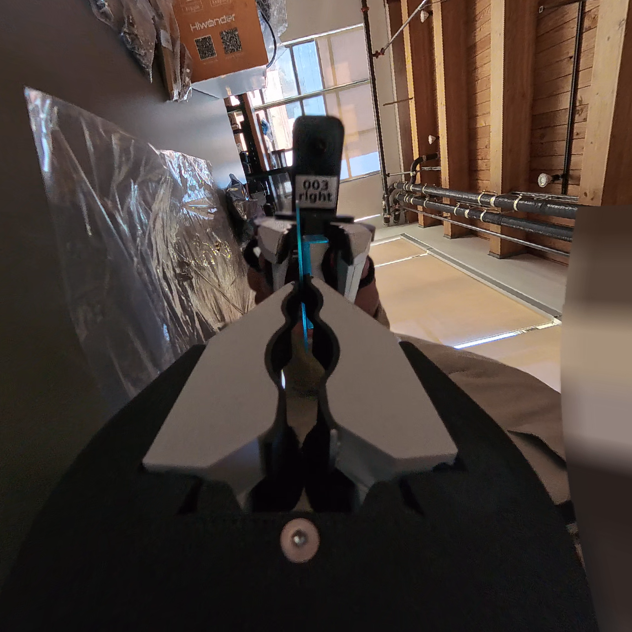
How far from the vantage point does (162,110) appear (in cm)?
23.6

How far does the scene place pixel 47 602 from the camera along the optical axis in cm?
4.6

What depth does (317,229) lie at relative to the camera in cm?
28.2

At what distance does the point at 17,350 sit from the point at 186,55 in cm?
30.9

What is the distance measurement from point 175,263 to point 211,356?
0.123 metres

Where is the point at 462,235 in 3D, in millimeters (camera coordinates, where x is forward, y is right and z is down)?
(4999, 2186, -1216)

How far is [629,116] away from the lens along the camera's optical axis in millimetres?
2306

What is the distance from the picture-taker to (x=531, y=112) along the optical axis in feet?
11.044

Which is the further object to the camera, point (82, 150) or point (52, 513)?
point (82, 150)

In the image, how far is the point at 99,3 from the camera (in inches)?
6.49

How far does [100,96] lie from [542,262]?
429.0cm

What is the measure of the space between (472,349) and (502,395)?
2553 millimetres

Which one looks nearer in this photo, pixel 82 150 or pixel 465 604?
pixel 465 604

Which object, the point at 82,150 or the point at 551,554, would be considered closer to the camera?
the point at 551,554

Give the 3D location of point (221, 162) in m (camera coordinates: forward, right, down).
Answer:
(0.437, -0.129, -0.209)

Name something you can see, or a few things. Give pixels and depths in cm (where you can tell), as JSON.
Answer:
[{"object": "orange cardboard box", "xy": [208, 5], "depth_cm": 28.4}, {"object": "thin teal card", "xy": [302, 255], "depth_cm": 16.1}, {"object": "crinkled clear plastic bag", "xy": [119, 225]}, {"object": "beige sleeve", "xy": [466, 378]}]

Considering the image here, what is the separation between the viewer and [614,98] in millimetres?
2268

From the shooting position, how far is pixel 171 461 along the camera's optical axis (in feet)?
0.209
